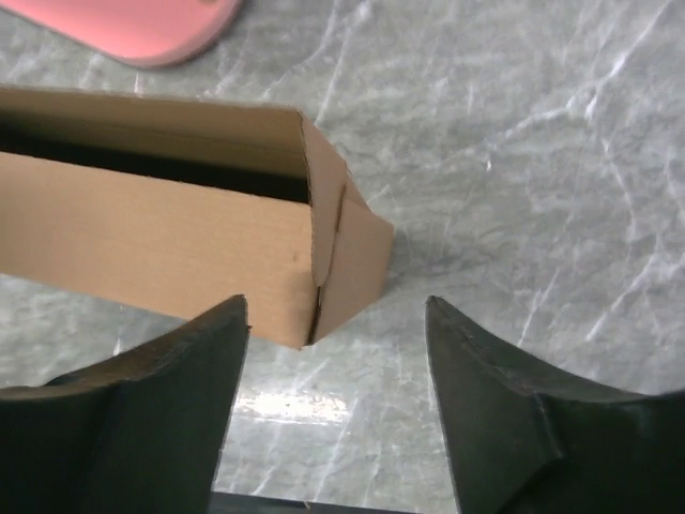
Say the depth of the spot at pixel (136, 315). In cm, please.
The camera is 39.5 cm from the spot at pixel (136, 315).
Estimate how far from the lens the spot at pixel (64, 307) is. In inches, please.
The depth is 16.2 in.
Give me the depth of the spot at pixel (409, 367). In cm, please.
The camera is 34.2 cm from the spot at pixel (409, 367).
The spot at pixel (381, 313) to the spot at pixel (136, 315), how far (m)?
They're about 0.233 m apart.
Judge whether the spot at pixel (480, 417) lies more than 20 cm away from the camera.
No.
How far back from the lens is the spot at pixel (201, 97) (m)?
The depth is 0.409 m.
